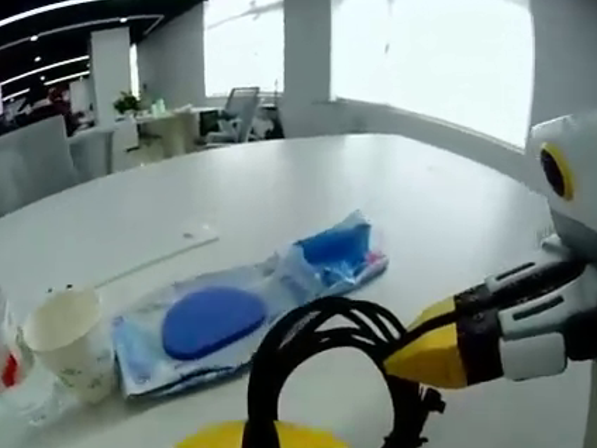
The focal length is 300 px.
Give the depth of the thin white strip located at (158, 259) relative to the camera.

Approximately 0.382m

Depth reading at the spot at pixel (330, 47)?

Approximately 2.520m

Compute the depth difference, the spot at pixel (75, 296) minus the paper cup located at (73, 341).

Approximately 0.044m

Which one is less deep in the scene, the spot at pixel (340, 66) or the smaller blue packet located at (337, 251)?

The smaller blue packet located at (337, 251)

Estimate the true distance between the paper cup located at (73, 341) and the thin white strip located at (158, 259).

Approximately 0.228m

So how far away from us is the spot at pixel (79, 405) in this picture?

Approximately 0.182m

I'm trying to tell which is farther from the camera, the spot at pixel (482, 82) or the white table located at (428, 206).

The spot at pixel (482, 82)

